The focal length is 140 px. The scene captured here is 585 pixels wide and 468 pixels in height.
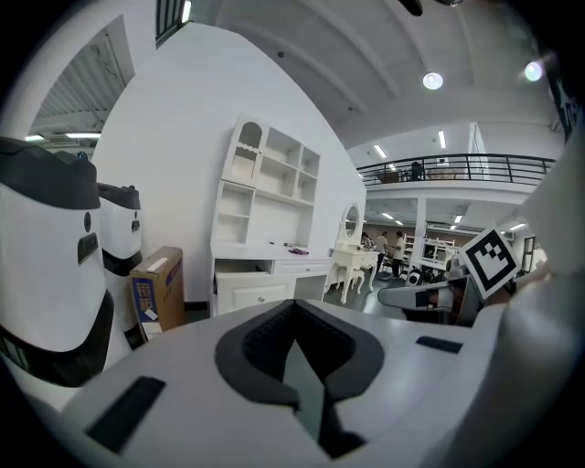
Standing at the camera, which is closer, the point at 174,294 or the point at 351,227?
the point at 174,294

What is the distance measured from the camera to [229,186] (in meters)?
1.052

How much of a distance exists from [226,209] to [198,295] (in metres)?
0.872

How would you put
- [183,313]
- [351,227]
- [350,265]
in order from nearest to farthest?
[183,313] → [350,265] → [351,227]

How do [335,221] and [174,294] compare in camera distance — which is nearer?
[174,294]

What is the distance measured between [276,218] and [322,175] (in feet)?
3.132

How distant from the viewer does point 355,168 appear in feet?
7.785

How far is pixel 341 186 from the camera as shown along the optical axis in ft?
7.036

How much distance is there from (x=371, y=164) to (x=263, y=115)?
5015mm

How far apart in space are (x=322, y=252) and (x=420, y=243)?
3.143 m

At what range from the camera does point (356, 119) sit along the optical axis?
3.824 meters

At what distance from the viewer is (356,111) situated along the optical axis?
3699 millimetres

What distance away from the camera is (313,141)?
170.7 cm

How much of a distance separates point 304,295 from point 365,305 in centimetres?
104.7

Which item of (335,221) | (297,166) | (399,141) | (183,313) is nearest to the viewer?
(183,313)

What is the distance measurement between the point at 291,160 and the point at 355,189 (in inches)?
60.72

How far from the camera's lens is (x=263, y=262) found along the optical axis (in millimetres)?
1025

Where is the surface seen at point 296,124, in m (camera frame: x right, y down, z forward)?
(0.052, -1.412, 1.512)

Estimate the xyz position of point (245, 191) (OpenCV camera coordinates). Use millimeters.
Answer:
(-424, -382, 1178)

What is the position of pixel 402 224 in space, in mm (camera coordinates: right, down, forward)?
(4666, -400, 4952)

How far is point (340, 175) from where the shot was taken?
2104 mm

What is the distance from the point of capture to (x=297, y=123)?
151.5cm

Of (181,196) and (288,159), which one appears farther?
(288,159)
